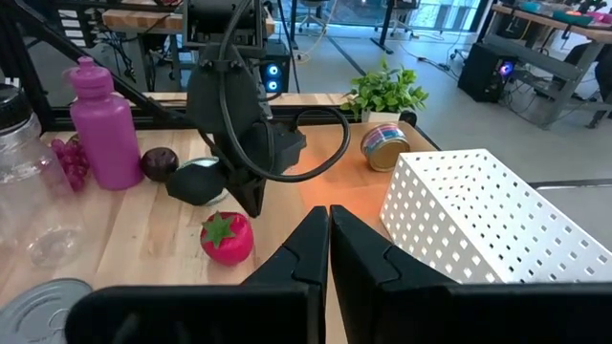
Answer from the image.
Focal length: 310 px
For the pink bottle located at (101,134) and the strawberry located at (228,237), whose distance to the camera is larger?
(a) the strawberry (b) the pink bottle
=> b
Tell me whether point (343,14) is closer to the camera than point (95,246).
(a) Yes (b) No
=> b
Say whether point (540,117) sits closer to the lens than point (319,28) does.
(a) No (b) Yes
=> b
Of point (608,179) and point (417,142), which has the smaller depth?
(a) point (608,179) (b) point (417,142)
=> b
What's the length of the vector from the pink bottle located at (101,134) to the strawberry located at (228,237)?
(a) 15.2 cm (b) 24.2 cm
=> b
